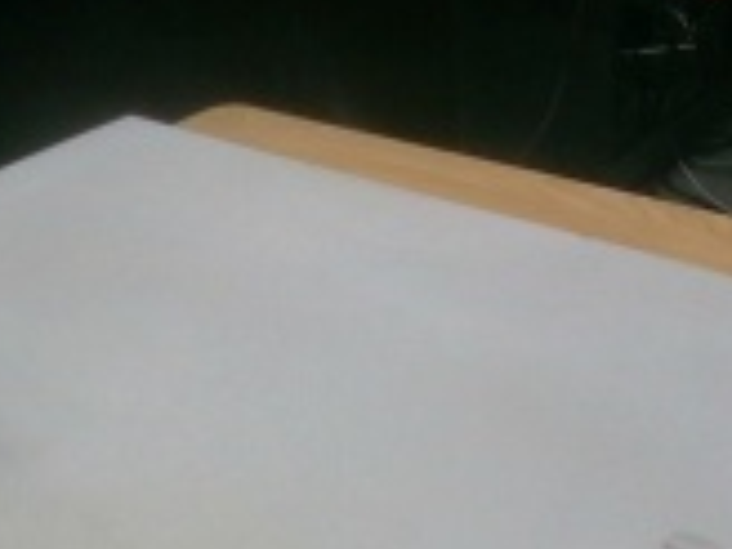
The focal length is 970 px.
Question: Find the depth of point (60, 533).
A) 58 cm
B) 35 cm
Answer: B

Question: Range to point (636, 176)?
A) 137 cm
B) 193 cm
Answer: B

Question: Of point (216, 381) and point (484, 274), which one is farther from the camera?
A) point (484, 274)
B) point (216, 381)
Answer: A

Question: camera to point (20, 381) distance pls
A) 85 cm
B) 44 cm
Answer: B

